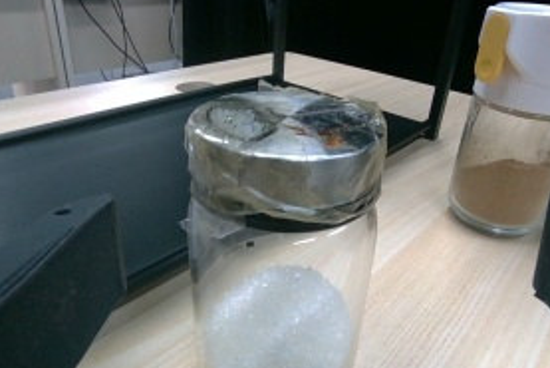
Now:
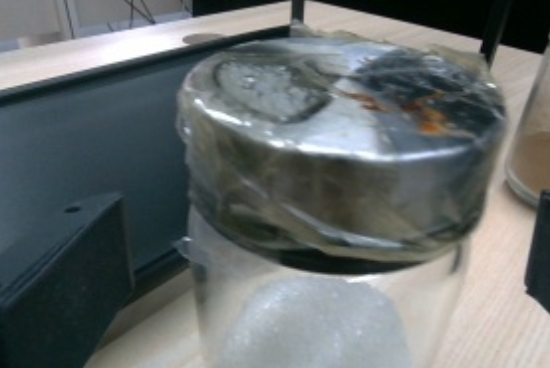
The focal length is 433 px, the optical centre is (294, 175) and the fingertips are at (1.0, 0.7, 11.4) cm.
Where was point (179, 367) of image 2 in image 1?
[175, 345]
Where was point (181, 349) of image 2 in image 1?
[176, 332]
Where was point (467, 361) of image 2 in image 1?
[404, 340]
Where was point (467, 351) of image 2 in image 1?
[405, 333]
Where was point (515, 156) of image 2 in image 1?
[455, 184]
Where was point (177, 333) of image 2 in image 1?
[173, 321]
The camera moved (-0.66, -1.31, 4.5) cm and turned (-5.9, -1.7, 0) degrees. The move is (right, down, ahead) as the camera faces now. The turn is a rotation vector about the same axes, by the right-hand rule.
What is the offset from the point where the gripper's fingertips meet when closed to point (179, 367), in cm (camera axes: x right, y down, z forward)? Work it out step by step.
In image 1: (175, 345)
Lens distortion: small
With the camera's turn undone = (175, 345) rotated by (5.9, 1.7, 0) degrees = (192, 294)
Parallax in y = 294 - 367 = -73 px
Pixels from centre = 294 - 175 = 119 px
Depth = (focal length * move down - pixels from centre * move ahead) / parallax = (433 * (-1.31) - 119 * 4.5) / (-73) = (-567.23 - 535.5) / (-73) = -1102.73 / (-73) = 15.1 cm
Right of the camera = (x - centre x) * depth / focal length = (179 - 294) * 15.1 / 433 = -4.0 cm
Down from the camera = (y - centre y) * depth / focal length = (367 - 175) * 15.1 / 433 = 6.7 cm
Offset = (right, down, depth) - fingertips = (-4.0, 6.7, 15.1) - (1.0, 0.7, 11.4) = (-5.0, 6.0, 3.7) cm
If I closed now, would that point be between the fingertips? no
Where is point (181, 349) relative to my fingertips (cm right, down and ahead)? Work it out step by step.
In image 1: (176, 332)
Lens distortion: small
With the camera's turn undone = (176, 332) rotated by (5.9, 1.7, 0) degrees = (193, 282)
Parallax in y = 282 - 349 = -67 px
Pixels from centre = 282 - 175 = 107 px
Depth = (focal length * move down - pixels from centre * move ahead) / parallax = (433 * (-1.31) - 107 * 4.5) / (-67) = (-567.23 - 481.5) / (-67) = -1048.73 / (-67) = 15.7 cm
Right of the camera = (x - centre x) * depth / focal length = (181 - 294) * 15.7 / 433 = -4.1 cm
Down from the camera = (y - centre y) * depth / focal length = (349 - 175) * 15.7 / 433 = 6.3 cm
Offset = (right, down, depth) - fingertips = (-4.1, 6.3, 15.7) - (1.0, 0.7, 11.4) = (-5.1, 5.6, 4.3) cm
If I closed now, would that point be between the fingertips? no
